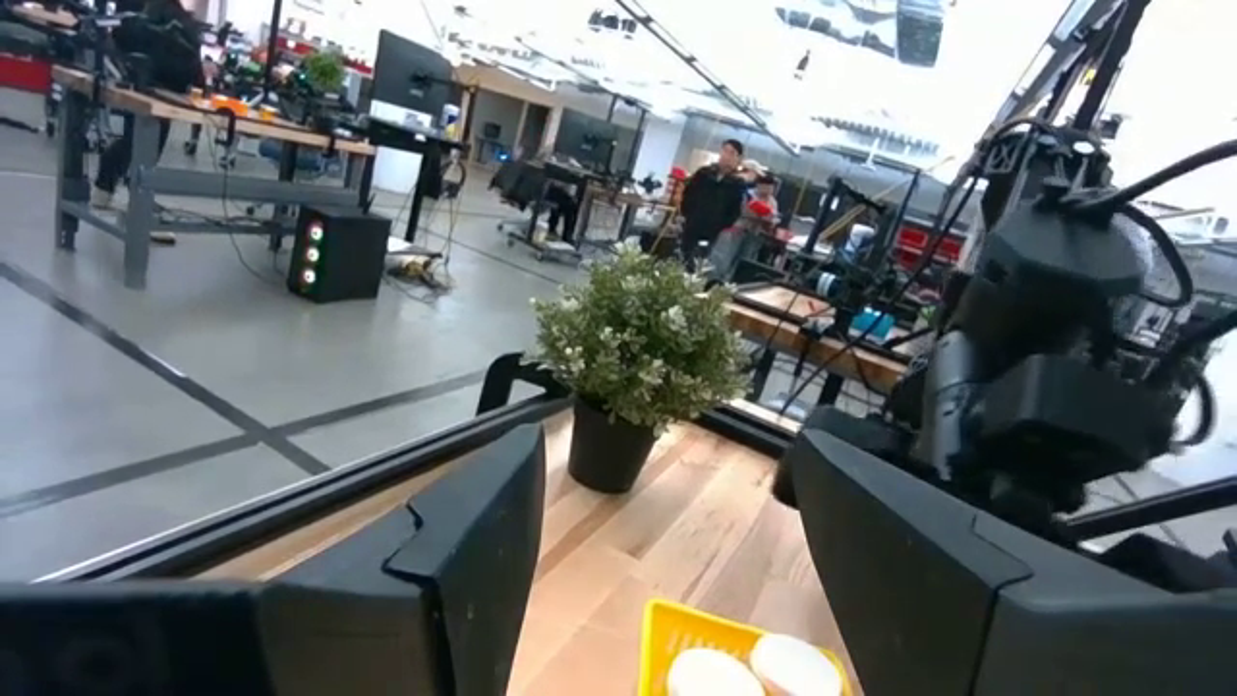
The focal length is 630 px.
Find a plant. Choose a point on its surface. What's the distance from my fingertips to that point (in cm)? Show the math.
Where the fingertips would meet: pixel (681, 463), depth ~ 11.0 cm
Plant: pixel (638, 341), depth ~ 50.3 cm
Forward = object depth - fingertip depth = 50.3 - 11.0 = 39.3 cm
Right of the fingertips ~ 0.3 cm
Down from the fingertips ~ -2.9 cm
Total distance = sqrt(forward**2 + right**2 + down**2) = sqrt(39.3**2 + 0.3**2 + (-2.9)**2) = 39.4 cm
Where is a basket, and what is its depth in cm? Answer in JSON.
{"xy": [681, 629], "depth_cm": 33.9}
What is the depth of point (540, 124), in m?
5.156
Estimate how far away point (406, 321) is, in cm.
338.1
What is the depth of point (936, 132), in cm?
451.5
